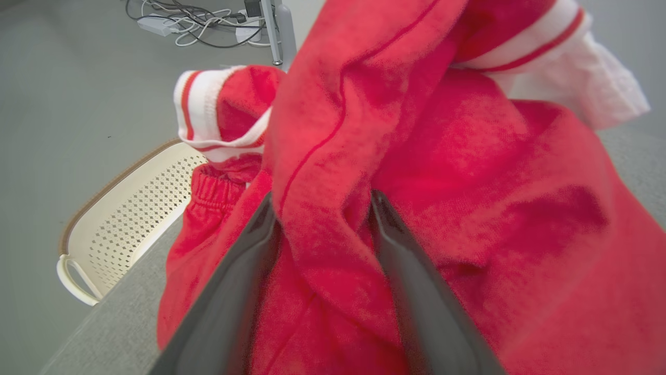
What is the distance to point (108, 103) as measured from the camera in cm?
90.2

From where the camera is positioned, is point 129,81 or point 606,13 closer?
point 606,13

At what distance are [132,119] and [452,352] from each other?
109.1 centimetres

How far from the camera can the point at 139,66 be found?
100.4cm

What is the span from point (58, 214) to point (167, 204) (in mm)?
489

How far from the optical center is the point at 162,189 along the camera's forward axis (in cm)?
48.3

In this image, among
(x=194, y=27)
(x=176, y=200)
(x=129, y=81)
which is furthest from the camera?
(x=194, y=27)

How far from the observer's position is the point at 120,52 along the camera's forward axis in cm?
107.6

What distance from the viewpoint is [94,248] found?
0.42 meters

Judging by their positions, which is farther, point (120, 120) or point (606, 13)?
point (120, 120)

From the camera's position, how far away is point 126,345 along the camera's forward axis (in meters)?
0.14

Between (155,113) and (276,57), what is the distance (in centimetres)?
45.0

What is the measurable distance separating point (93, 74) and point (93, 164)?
1.722 feet

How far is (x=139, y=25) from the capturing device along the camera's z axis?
3.894 ft

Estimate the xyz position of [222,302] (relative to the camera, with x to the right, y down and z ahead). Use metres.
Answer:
(-0.027, 0.030, 0.063)

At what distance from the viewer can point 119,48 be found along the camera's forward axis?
109.5 cm

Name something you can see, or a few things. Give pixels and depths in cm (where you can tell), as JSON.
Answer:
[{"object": "garment", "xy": [468, 183]}, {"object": "cream perforated chair", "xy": [130, 208], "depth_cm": 45.7}]

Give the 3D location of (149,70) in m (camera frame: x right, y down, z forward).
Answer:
(-0.719, -0.447, 0.984)
